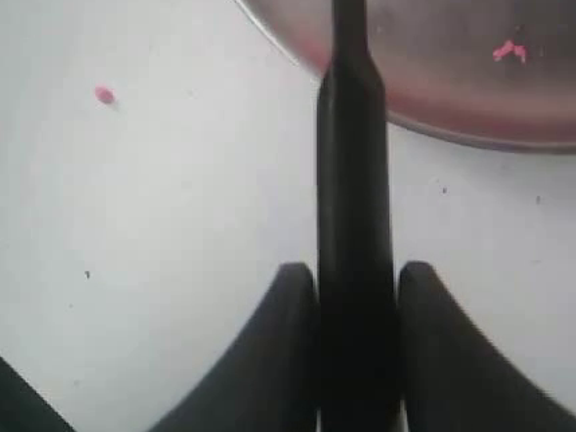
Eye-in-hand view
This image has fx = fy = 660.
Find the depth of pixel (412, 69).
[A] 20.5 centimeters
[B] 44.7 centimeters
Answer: A
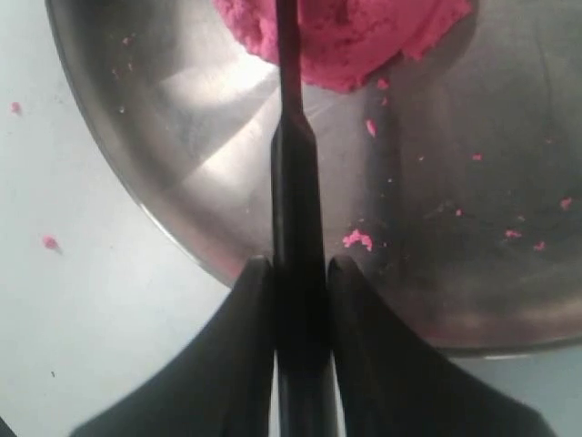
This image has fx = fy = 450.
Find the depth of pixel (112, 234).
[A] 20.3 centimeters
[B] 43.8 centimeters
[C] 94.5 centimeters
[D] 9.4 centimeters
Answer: A
